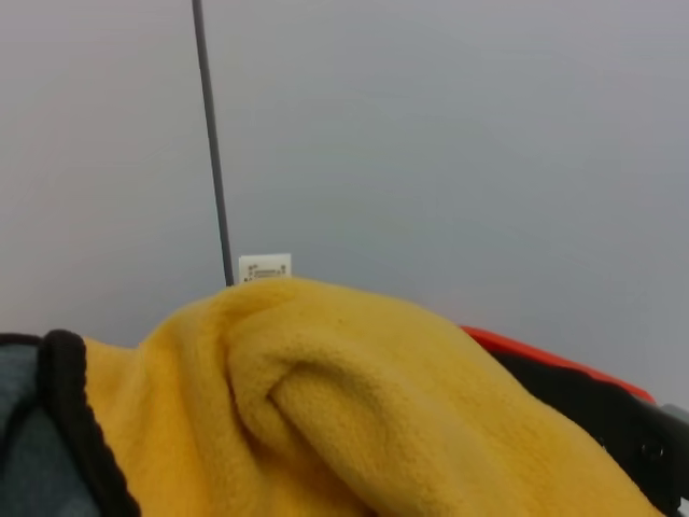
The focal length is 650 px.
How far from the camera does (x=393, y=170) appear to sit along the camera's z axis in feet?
1.077

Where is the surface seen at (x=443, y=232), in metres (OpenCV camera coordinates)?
(0.057, -0.016, 0.353)

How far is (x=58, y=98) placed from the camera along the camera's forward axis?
0.882 feet

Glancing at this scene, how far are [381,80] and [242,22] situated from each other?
0.228 ft

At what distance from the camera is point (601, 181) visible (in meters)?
0.380

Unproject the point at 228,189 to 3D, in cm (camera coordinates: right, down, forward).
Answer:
(-5.1, -3.4, 30.6)

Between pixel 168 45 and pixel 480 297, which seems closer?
pixel 168 45

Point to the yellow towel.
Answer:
(324, 409)

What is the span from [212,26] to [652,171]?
0.272 meters

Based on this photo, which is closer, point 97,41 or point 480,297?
point 97,41

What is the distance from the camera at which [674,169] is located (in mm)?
402

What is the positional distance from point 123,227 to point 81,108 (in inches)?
2.17

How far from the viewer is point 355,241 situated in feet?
1.106

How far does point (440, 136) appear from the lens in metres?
0.331

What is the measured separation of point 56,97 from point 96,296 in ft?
0.306

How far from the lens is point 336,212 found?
32.6 centimetres

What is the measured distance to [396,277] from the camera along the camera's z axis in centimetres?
35.4
